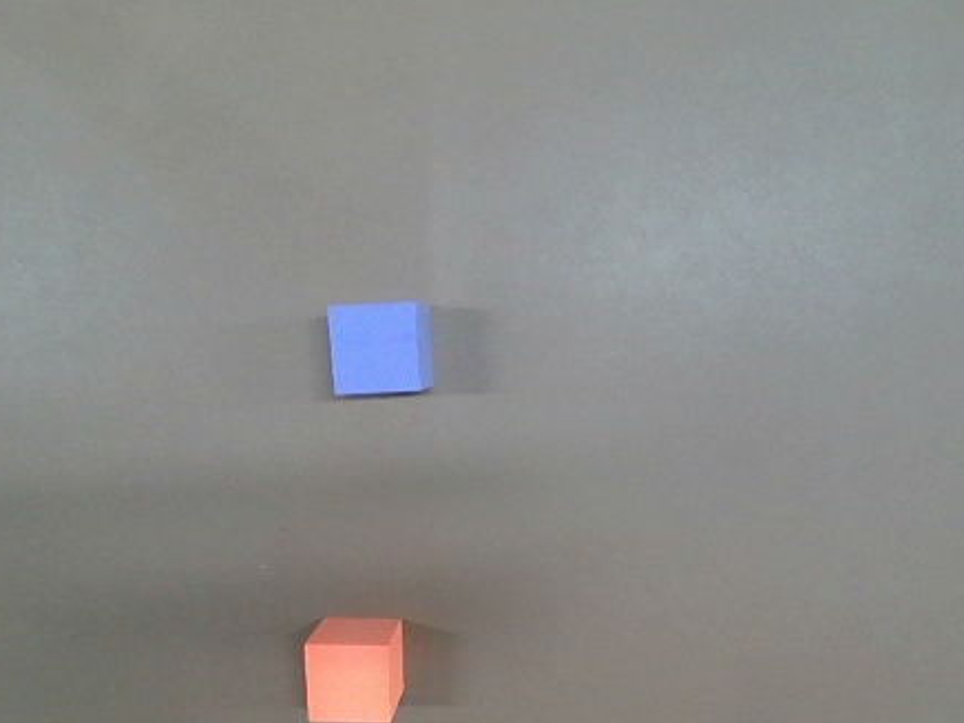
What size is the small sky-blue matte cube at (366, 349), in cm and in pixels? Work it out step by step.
True span ≈ 6.5 cm
Endpoints: (331, 351), (428, 346)
Span in the image = √((428 - 331)² + (351 - 346)²) = 97 px
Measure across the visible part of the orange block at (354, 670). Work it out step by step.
True span ≈ 7.5 cm
Endpoints: (354, 620), (354, 721)
Span in the image = 721 - 620 = 101 px
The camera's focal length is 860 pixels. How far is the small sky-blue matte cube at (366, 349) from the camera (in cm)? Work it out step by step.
Depth = focal length · true span / span in the image = 860 · 6.5 / 97 = 57.6 cm
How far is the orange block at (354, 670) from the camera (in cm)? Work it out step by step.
Depth = focal length · true span / span in the image = 860 · 7.5 / 101 = 63.9 cm
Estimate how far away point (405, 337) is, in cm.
57.4
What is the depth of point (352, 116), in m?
0.61
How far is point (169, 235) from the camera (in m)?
0.63
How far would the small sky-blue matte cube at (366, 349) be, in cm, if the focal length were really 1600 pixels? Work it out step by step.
Depth = focal length · true span / span in the image = 1600 · 6.5 / 97 = 107.2 cm
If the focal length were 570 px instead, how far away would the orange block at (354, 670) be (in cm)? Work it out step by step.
Depth = focal length · true span / span in the image = 570 · 7.5 / 101 = 42.3 cm
